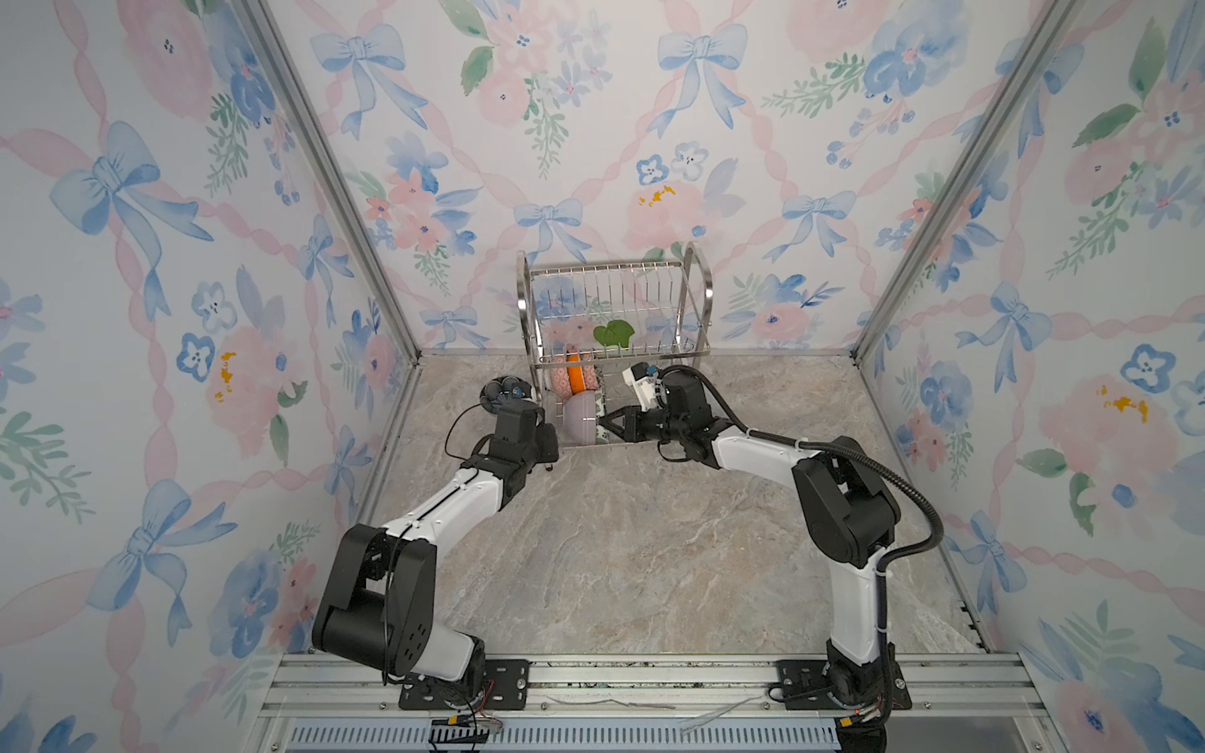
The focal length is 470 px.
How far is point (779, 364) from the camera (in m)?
1.215
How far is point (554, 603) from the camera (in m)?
0.839
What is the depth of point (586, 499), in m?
0.969
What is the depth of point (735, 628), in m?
0.813
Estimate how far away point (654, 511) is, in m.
0.953
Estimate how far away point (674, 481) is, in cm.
99.8
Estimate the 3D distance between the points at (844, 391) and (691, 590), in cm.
64.0
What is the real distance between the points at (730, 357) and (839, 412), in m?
0.292
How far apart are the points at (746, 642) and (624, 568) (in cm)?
24.1
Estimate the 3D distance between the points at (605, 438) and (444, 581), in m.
0.400
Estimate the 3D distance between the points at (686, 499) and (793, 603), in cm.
26.8
